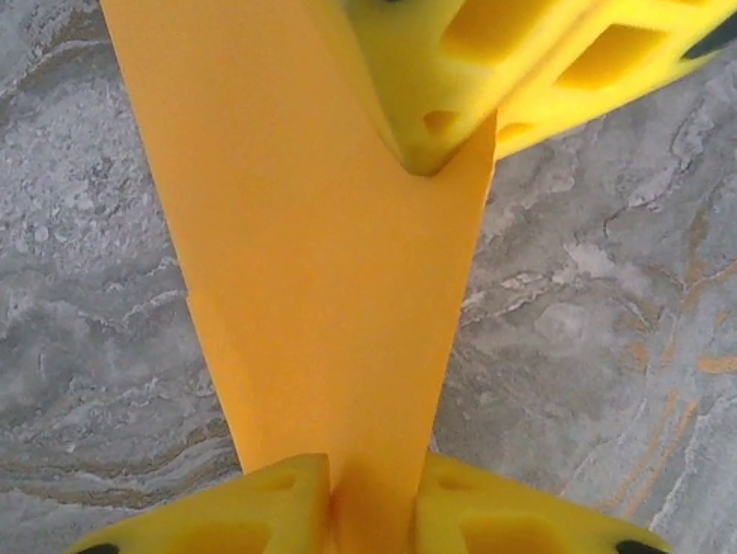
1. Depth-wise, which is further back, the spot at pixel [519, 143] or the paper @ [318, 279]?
The paper @ [318, 279]
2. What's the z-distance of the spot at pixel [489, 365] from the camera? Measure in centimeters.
Roughly 11.5 cm
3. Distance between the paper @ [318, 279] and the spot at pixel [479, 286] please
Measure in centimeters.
Roughly 3.2 cm
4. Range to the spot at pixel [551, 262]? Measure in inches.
Roughly 4.6 in
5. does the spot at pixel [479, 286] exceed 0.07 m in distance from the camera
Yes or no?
Yes
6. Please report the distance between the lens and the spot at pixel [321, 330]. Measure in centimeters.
Roughly 11.1 cm
